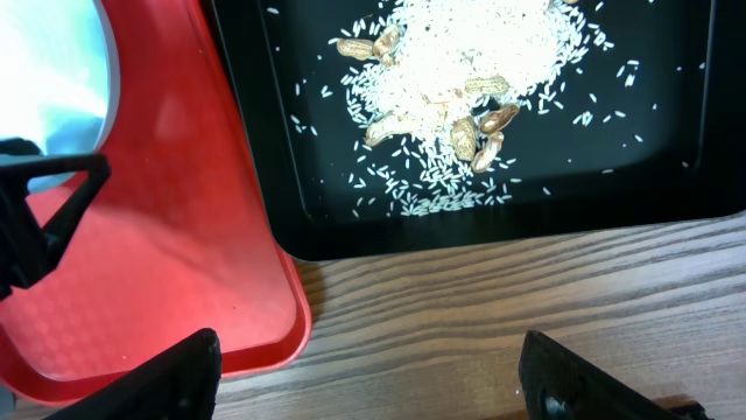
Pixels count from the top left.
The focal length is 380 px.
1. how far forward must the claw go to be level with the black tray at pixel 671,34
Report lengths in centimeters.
Approx. 15.6 centimeters
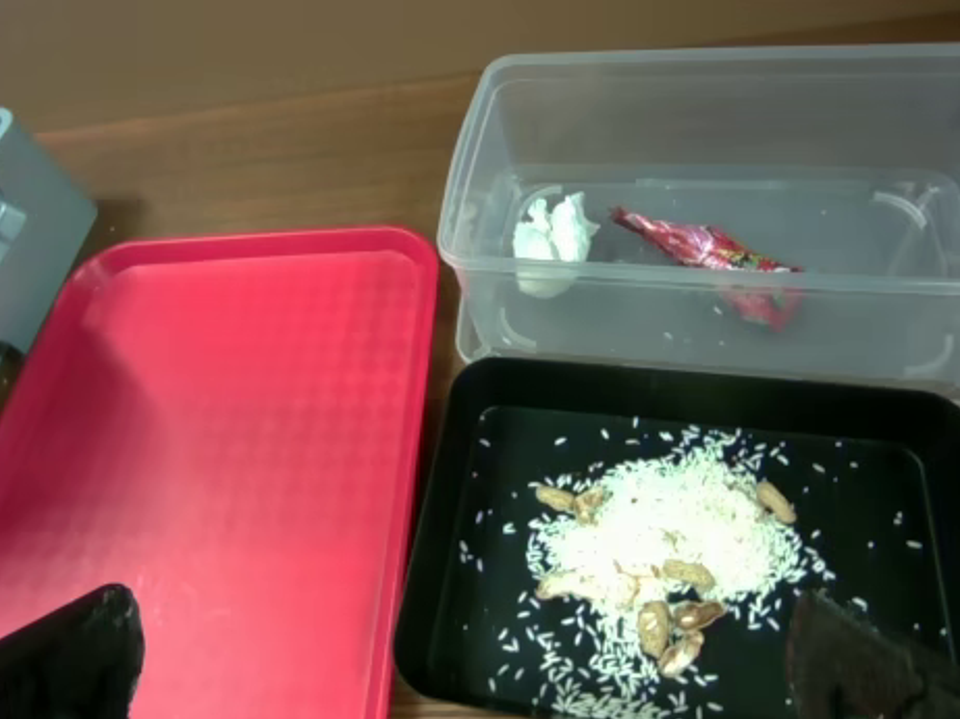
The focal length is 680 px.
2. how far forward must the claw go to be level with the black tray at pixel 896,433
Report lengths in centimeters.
Approx. 24.3 centimeters
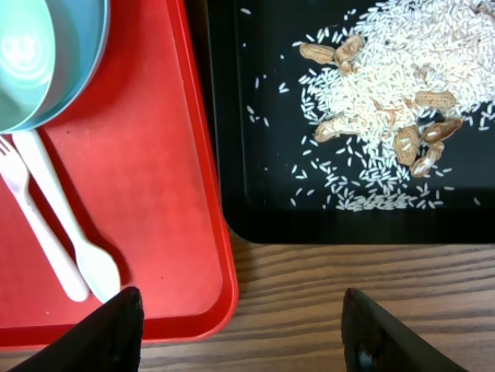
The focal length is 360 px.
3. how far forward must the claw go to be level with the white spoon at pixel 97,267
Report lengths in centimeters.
Approx. 15.7 centimeters
